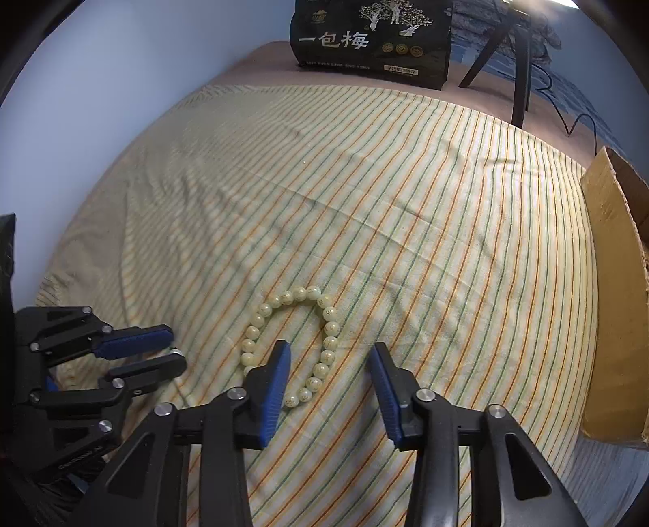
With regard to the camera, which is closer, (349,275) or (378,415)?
(378,415)

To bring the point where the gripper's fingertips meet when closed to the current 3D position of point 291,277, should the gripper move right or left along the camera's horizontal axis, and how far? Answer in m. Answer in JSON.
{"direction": "left", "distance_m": 0.022}

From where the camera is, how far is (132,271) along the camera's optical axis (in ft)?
0.556

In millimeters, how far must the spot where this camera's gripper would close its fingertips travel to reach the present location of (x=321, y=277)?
41

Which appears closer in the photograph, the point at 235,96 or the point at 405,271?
the point at 405,271

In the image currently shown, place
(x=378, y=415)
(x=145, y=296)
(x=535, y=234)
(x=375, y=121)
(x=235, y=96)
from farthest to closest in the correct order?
1. (x=235, y=96)
2. (x=375, y=121)
3. (x=145, y=296)
4. (x=535, y=234)
5. (x=378, y=415)

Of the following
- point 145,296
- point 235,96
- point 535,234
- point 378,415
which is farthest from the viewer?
point 235,96

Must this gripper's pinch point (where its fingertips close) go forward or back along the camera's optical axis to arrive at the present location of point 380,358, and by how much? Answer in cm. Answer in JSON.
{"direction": "back", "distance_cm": 2.5}

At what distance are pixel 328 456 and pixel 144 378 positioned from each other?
4.34 inches

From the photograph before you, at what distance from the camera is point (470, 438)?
61mm

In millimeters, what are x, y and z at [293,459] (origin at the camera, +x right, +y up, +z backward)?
(-17, -92, -104)

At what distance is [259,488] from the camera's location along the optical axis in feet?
0.320

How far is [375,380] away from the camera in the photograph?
100 millimetres

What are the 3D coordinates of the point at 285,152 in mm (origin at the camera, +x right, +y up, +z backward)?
(-35, 111, -194)

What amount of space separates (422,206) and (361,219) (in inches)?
1.69

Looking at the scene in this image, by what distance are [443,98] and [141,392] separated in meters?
0.406

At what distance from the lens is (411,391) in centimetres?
8.1

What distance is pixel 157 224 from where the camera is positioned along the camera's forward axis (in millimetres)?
186

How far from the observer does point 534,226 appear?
0.135 metres

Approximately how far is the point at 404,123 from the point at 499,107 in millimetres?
190

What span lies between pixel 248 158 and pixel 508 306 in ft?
0.760

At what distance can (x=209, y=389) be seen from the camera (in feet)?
0.408

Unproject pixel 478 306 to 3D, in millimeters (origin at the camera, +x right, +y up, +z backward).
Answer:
(85, -14, -122)

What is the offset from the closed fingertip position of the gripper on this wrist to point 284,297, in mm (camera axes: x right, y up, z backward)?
(-24, 28, -8)

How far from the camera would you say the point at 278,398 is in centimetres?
8.8

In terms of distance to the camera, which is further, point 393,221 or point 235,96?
point 235,96

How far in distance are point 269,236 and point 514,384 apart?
17.6 cm
